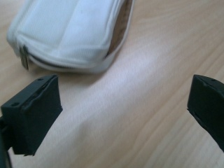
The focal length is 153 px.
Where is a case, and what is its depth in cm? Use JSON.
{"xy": [71, 33], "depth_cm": 14.8}
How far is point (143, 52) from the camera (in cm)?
19.7
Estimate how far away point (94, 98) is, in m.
0.17
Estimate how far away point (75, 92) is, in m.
0.17
